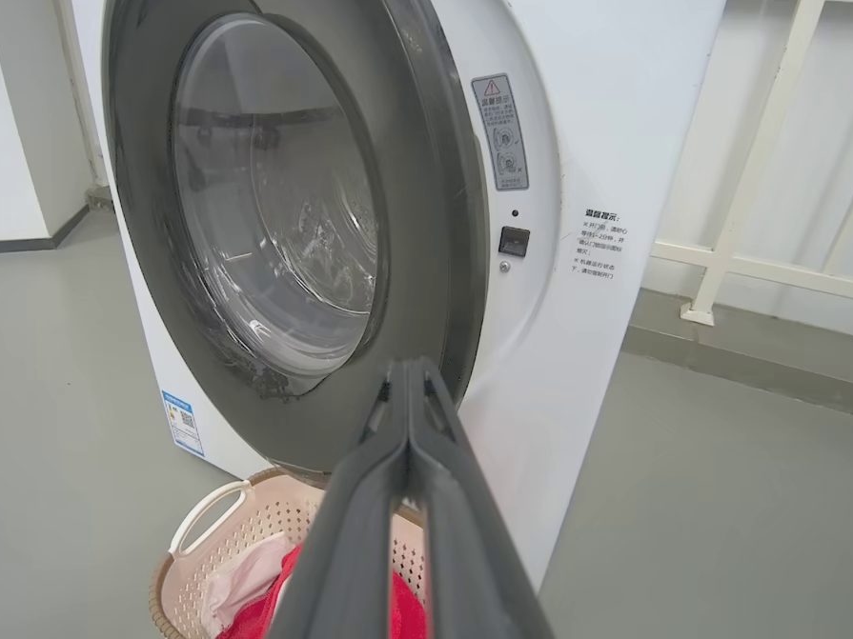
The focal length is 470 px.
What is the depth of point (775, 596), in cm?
56.1
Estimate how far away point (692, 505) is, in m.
0.692
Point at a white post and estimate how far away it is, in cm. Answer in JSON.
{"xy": [695, 311], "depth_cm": 104.2}
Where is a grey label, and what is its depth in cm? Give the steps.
Pixel: (492, 88)
Edges: (489, 76), (515, 189)
Size in the image = √((515 − 489)² + (189 − 76)²) = 116 px
Real size ≈ 8.2 cm
Depth = focal length × real size / size in the image = 470 × 8.2 / 116 = 33.2 cm
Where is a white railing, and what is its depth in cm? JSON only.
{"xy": [717, 256], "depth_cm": 97.9}
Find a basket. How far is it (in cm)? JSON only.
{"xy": [275, 507], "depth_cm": 56.2}
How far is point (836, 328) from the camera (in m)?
1.066
